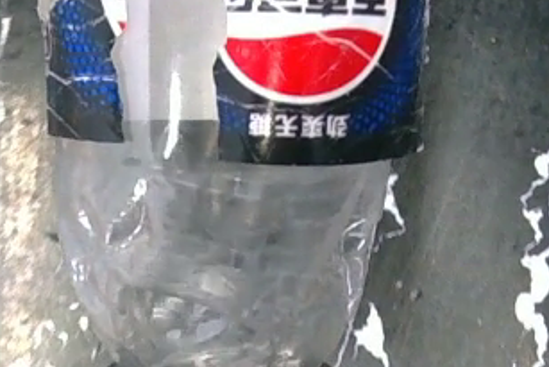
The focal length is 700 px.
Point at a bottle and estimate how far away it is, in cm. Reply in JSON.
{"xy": [229, 2], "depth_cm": 8.4}
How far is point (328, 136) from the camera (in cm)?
9.0
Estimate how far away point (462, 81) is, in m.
0.152
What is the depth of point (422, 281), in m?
0.167
